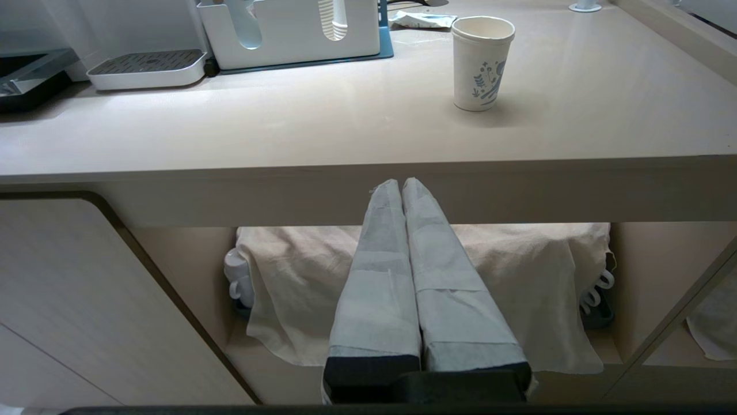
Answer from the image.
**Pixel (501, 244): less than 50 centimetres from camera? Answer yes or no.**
No

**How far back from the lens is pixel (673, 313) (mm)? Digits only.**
590

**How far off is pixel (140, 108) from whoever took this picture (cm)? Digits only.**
56.7

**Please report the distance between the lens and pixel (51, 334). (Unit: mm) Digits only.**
759

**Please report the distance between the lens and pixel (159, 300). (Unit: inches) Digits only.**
24.8

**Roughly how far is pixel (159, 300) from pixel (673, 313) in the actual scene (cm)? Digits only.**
83.7

